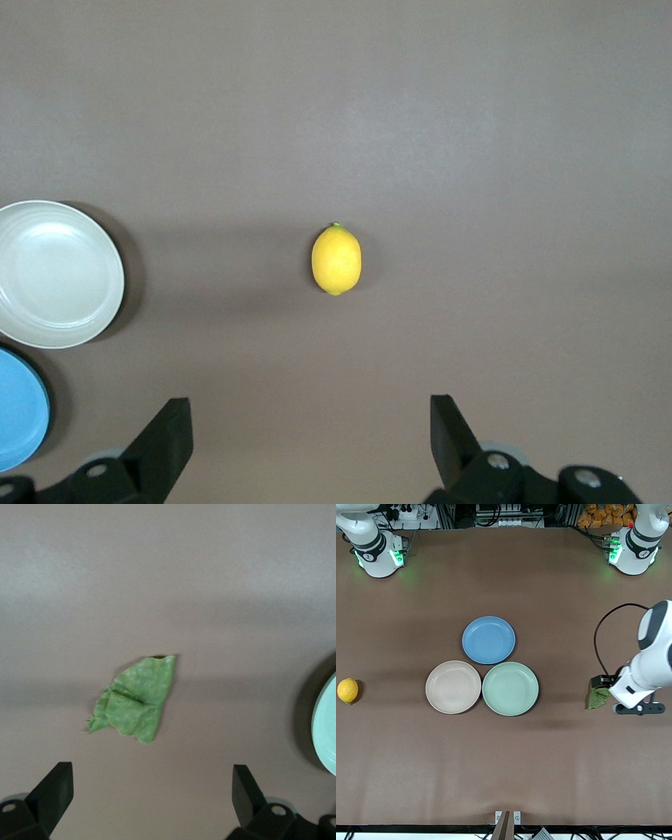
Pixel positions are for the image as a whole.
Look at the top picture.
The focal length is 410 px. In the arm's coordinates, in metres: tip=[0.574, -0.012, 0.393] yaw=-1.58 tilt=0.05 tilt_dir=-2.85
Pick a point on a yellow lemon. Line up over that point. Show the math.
Yellow lemon: pixel (336, 260)
Spot straight below the gripper: (323, 257)
Offset right in the picture ~ 0.017 m
Offset up in the picture ~ -0.004 m
Picture right, in the arm's axes = (cos(yaw), sin(yaw)) = (cos(-1.58), sin(-1.58)) = (-0.009, -1.000)
Picture up, in the arm's axes = (-sin(yaw), cos(yaw)) = (1.000, -0.009)
Move = offset right * picture right + offset up * picture up = 0.017 * (-0.009, -1.000) + (-0.004) * (1.000, -0.009) = (-0.004, -0.017) m
Goal = tip + move = (0.574, -0.012) + (-0.004, -0.017) = (0.570, -0.029) m
Length of the move = sqrt((-0.004)**2 + (-0.017)**2) = 0.017 m
Lined up before the move (within 0.02 m)? 0.017 < 0.02, so yes
